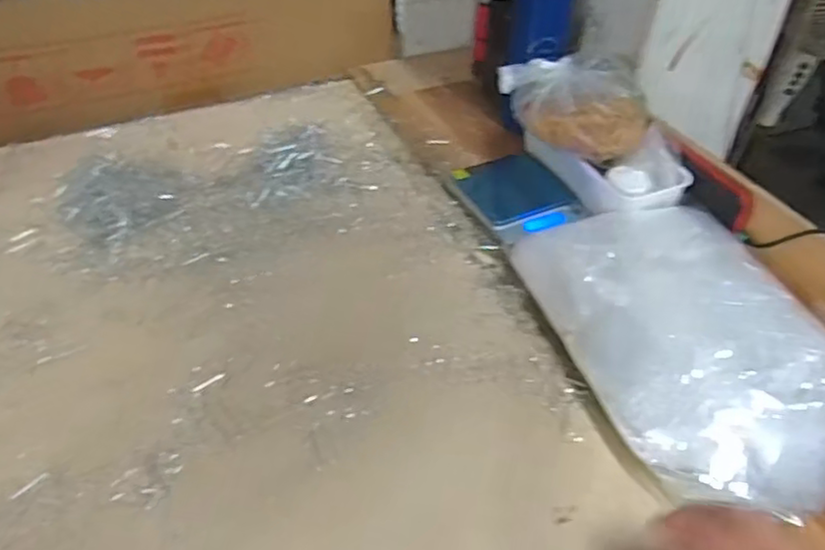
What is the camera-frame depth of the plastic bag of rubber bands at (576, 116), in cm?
66.0
